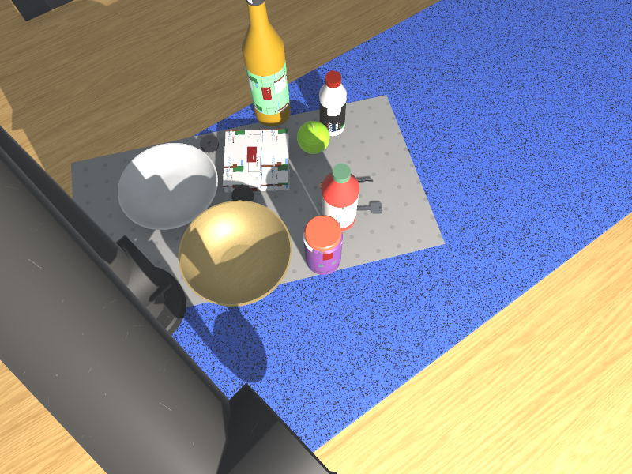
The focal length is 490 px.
How far off is the gear at (209, 144) from whoever took this picture?
Approx. 99.8 centimeters
what is distance between the gear at (209, 144) and the ball at (242, 193)
Approx. 16.0 centimeters
Give the depth of the ball at (242, 193) relative to the camera.
Approx. 91.5 centimeters
At what distance from the camera does the bowl at (167, 186) appear?
Approx. 96.8 centimeters
which is deeper the point at (504, 352) or the bottle at (332, 103)
The point at (504, 352)
What's the range from the camera to the point at (137, 363)?
Approx. 28.6 centimeters
Now find how far the bottle at (332, 103) is from the bowl at (167, 186).
Approx. 36.4 centimeters
How far into the scene is the point at (174, 377), counting from the camera?
Approx. 29.6 centimeters
